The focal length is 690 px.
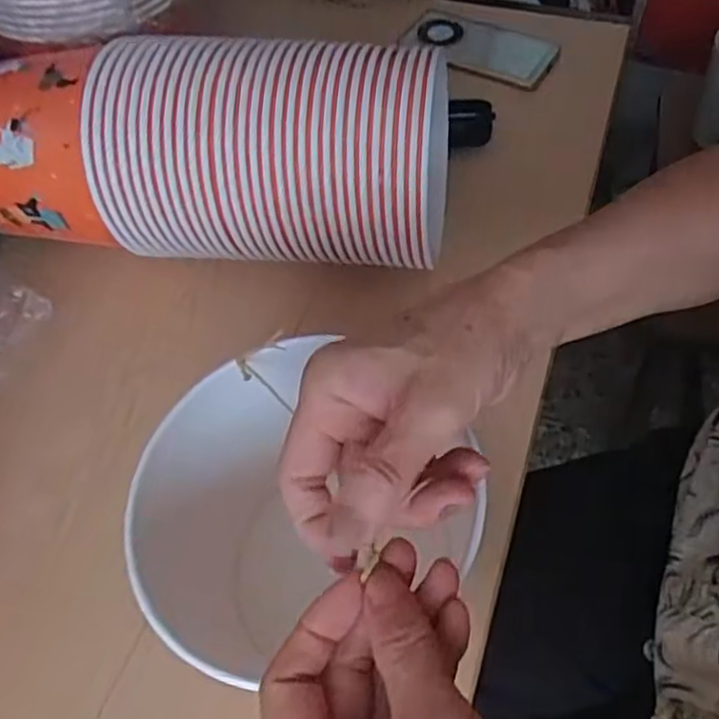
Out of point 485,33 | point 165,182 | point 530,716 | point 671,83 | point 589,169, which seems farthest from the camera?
point 671,83

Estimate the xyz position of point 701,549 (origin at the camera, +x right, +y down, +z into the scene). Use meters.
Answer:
(0.205, 0.113, 0.400)

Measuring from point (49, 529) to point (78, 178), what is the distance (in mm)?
231

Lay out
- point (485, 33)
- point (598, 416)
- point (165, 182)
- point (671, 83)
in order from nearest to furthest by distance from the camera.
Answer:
point (165, 182) → point (485, 33) → point (598, 416) → point (671, 83)

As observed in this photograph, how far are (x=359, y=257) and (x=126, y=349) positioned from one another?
0.187m

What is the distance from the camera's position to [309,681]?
26.8 centimetres

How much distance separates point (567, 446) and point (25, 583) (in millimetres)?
857

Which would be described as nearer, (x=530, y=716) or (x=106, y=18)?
(x=530, y=716)

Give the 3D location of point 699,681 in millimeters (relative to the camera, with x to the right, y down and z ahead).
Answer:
(181, 169, 361)

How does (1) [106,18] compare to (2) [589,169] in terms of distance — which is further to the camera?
(2) [589,169]

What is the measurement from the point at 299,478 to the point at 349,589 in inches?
1.92

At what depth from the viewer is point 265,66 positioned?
480mm

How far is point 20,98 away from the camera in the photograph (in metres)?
0.488

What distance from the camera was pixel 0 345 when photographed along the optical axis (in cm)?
50.3

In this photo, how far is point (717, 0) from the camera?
107.7cm

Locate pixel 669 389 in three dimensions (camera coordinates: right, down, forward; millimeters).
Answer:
(493, 47, 1044)

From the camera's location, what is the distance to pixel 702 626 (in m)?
0.374

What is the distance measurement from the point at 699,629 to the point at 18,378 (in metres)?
0.454

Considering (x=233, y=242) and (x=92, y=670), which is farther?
(x=233, y=242)

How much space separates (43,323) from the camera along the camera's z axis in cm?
51.9

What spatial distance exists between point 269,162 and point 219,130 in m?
0.040

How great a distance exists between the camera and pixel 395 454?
0.266m

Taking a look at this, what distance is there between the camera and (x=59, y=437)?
1.630ft
